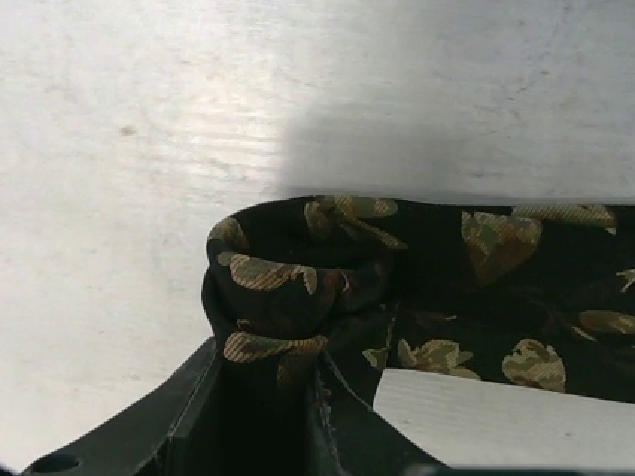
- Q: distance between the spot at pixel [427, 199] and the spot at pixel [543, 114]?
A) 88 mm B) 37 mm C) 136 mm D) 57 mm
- B) 37 mm
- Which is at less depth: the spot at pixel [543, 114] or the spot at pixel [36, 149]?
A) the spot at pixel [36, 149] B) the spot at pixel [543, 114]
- B) the spot at pixel [543, 114]
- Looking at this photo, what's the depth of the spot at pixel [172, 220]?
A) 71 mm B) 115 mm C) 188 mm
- C) 188 mm
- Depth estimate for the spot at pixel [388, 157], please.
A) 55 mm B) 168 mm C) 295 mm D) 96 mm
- B) 168 mm
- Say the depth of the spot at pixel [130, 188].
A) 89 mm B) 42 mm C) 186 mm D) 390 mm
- C) 186 mm
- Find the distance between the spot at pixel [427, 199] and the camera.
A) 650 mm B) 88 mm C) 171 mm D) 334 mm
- C) 171 mm
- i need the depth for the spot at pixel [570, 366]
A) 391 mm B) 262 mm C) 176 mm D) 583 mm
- C) 176 mm
